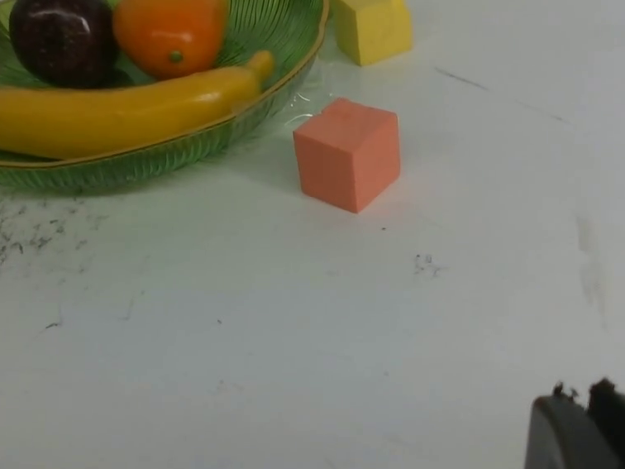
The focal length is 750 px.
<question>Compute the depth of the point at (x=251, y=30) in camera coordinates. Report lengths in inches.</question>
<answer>19.3 inches, roughly.</answer>
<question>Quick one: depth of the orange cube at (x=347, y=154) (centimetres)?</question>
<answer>It's 33.1 centimetres away.</answer>
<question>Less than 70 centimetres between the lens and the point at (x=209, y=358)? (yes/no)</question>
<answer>Yes.</answer>
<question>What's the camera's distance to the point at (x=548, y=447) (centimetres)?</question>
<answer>It's roughly 9.5 centimetres from the lens.</answer>
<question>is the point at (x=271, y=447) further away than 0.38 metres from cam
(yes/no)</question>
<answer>No.</answer>
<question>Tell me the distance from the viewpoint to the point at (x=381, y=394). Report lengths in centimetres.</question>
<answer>About 27.2 centimetres.</answer>
